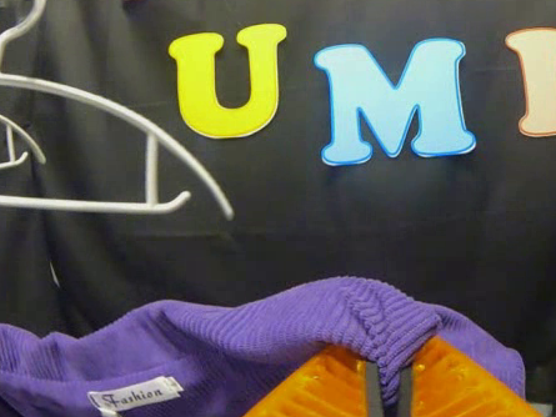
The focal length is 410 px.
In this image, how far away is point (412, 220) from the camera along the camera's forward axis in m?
0.91

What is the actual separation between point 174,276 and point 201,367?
0.91 m

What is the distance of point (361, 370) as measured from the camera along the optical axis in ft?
0.38

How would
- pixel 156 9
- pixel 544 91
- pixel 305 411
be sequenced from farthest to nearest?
pixel 156 9 > pixel 544 91 > pixel 305 411

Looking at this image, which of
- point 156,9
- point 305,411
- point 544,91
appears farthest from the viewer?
point 156,9

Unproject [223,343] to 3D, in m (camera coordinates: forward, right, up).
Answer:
(0.167, -0.027, -0.067)

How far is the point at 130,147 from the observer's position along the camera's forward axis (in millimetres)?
991

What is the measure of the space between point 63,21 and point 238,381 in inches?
47.11

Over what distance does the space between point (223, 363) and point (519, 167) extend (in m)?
0.87

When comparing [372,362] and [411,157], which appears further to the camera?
[411,157]

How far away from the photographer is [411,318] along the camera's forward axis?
0.420 feet

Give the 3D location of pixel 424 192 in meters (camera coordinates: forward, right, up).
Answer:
(0.884, 0.337, 0.036)

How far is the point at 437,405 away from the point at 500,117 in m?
0.89

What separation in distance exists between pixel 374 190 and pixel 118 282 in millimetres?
777

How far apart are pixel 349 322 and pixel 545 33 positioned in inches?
37.75

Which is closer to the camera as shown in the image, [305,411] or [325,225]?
[305,411]

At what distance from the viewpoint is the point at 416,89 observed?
2.689ft

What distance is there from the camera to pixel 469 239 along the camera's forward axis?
0.89 m

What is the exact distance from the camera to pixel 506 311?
0.91 meters

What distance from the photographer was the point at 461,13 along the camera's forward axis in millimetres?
749

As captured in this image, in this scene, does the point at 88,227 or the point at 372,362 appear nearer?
the point at 372,362

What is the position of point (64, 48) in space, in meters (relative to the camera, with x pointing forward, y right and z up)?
(0.962, -0.660, 0.467)

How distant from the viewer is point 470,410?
85 millimetres
